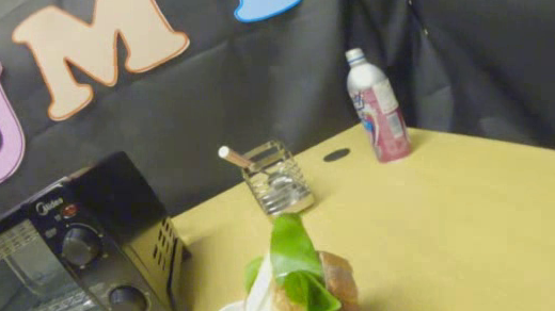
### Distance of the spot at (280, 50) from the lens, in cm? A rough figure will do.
76 centimeters.

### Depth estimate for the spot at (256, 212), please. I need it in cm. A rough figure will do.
It's 55 centimeters away.

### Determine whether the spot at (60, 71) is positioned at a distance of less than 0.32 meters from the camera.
No

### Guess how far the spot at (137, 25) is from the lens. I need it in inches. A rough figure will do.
That's 27 inches.

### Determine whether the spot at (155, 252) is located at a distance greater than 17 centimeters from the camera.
Yes

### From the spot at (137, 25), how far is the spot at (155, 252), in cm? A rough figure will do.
The distance is about 59 centimeters.

